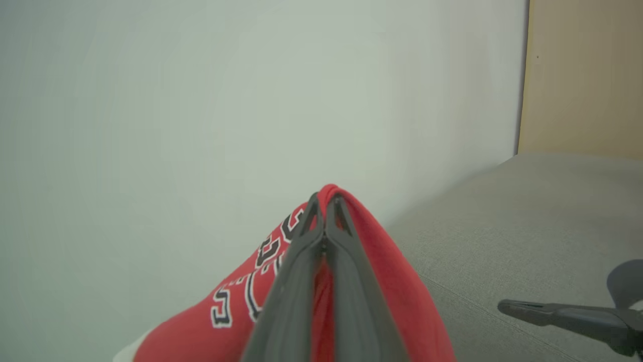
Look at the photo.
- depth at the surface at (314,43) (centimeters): 56.0
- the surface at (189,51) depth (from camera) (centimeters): 43.1
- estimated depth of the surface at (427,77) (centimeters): 79.6
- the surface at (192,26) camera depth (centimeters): 42.4
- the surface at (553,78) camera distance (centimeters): 101.3
